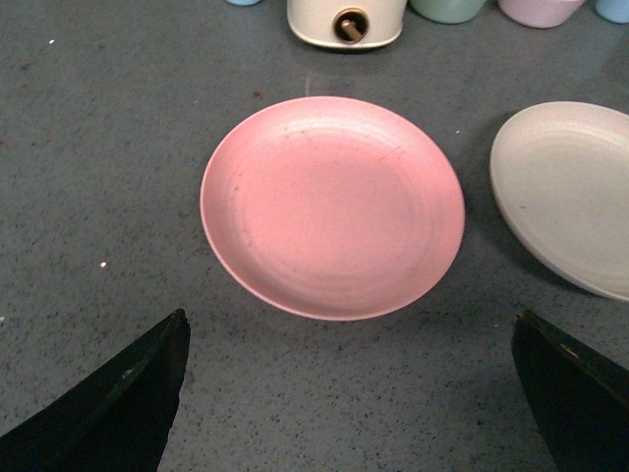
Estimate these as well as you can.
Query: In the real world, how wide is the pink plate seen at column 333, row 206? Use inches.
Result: ~8.6 in
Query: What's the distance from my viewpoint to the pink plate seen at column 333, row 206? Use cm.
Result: ~35.7 cm
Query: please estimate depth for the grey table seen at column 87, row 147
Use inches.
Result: ~14.7 in
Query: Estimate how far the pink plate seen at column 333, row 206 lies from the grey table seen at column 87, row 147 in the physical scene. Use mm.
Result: ~243 mm
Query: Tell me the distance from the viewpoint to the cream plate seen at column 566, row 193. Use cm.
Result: ~37.3 cm
